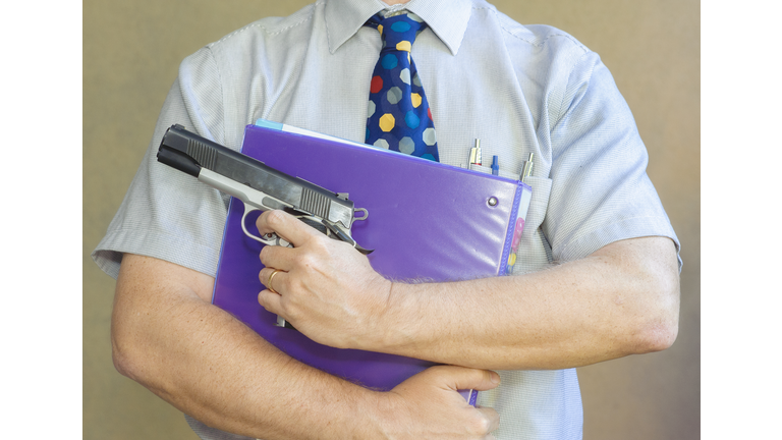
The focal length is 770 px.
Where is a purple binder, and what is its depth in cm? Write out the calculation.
Location: (396, 229)
Edge pixels: (216, 278), (527, 199)
Size in the image = √((527 - 216)² + (278 - 199)²) = 321 px
Real size ≈ 30.3 cm
Depth = focal length × real size / size in the image = 770 × 30.3 / 321 = 72.7 cm
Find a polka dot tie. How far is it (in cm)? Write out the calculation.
Location: (399, 92)
Edge pixels: (392, 16), (405, 153)
Size in the image = √((405 - 392)² + (153 - 16)²) = 138 px
Real size ≈ 14.4 cm
Depth = focal length × real size / size in the image = 770 × 14.4 / 138 = 80.3 cm
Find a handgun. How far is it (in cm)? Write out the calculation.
Location: (260, 185)
Edge pixels: (160, 143), (370, 251)
Size in the image = √((370 - 160)² + (251 - 143)²) = 236 px
Real size ≈ 21.9 cm
Depth = focal length × real size / size in the image = 770 × 21.9 / 236 = 71.5 cm
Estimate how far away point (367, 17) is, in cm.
83.8
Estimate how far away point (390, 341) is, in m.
0.674
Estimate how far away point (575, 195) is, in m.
0.758
